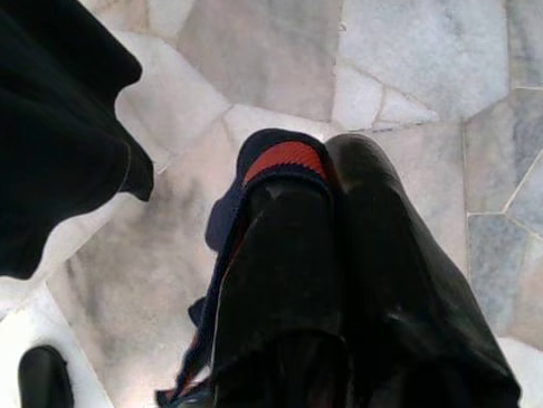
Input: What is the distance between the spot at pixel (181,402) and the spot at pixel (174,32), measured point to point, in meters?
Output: 0.718 meters
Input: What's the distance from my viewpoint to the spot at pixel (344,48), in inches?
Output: 27.9 inches
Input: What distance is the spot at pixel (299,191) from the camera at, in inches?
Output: 2.7 inches
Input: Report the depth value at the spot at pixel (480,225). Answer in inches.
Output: 26.5 inches
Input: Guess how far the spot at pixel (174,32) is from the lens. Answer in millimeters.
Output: 713 millimeters
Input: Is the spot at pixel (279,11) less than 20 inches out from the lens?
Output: no
